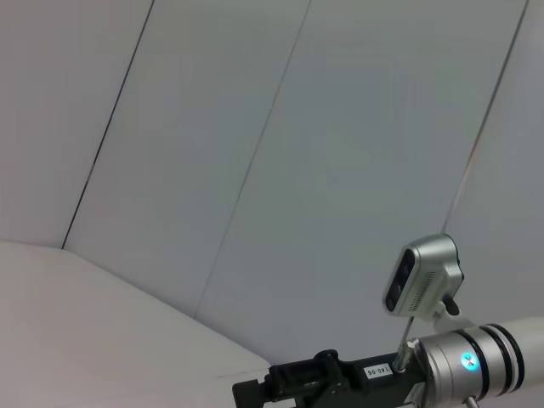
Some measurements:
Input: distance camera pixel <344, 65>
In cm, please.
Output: 94.9cm.
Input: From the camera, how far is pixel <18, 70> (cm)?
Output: It's about 95.9cm away.
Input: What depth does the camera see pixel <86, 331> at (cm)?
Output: Roughly 71.2cm from the viewpoint.
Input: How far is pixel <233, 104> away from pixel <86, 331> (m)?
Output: ~0.531m
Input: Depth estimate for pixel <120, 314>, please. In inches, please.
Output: I'd say 33.1in.
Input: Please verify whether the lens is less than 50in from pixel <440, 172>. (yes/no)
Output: Yes
